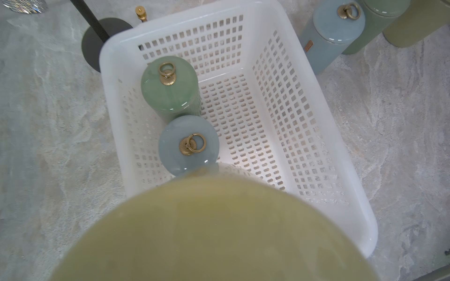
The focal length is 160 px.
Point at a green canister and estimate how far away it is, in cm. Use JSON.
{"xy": [169, 81], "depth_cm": 21.4}
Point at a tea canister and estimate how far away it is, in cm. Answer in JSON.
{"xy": [336, 22], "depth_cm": 24.1}
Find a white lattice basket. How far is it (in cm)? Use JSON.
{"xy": [264, 107], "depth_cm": 30.4}
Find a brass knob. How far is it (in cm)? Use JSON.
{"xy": [139, 10], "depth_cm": 29.2}
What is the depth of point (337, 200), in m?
0.212
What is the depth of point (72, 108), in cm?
30.1
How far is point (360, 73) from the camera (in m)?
0.323
